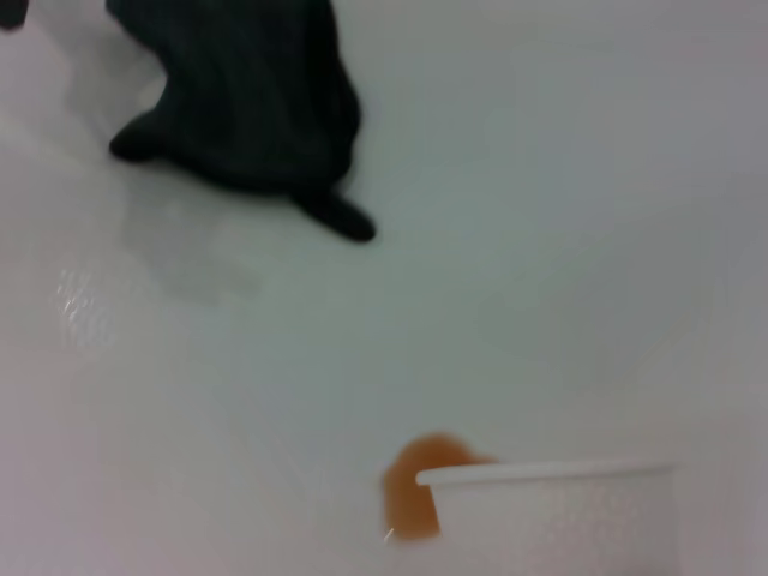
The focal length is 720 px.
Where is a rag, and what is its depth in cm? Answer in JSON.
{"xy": [246, 97], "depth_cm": 30.3}
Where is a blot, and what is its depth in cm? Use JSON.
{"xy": [414, 492], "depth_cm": 25.2}
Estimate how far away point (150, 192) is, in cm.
31.1
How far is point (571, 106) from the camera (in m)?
0.326
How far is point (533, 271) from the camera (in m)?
0.290
